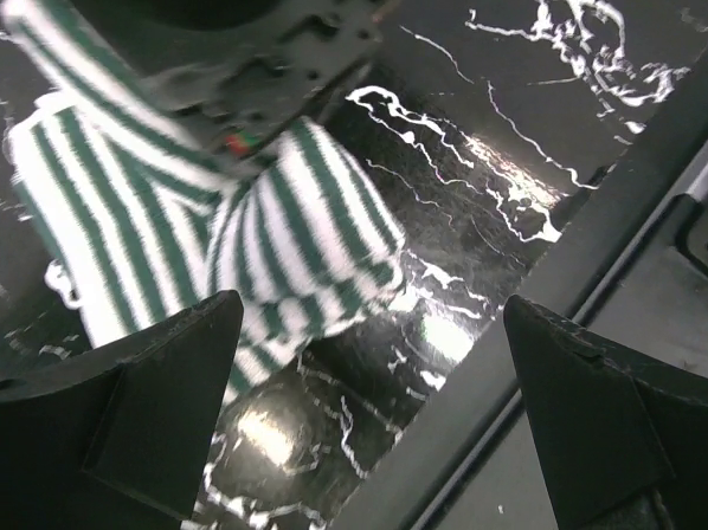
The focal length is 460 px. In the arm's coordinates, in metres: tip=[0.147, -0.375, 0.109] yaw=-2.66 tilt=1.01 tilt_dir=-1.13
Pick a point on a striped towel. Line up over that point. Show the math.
Striped towel: pixel (145, 227)
Spot straight below the gripper: (364, 313)
Error right in the picture ≈ -0.112 m
Error up in the picture ≈ 0.041 m
Picture right, in the arm's axes = (cos(yaw), sin(yaw)) = (cos(-2.66), sin(-2.66)) = (-0.886, -0.463)
Picture up, in the arm's axes = (-sin(yaw), cos(yaw)) = (0.463, -0.886)
Move = error right * picture right + error up * picture up = -0.112 * (-0.886, -0.463) + 0.041 * (0.463, -0.886) = (0.118, 0.016) m
Target = tip + move = (0.147, -0.375) + (0.118, 0.016) = (0.265, -0.359) m
Distance to move = sqrt(0.118^2 + 0.016^2) = 0.119 m
Lined up already (within 0.02 m)? 0.119 >= 0.02, so no
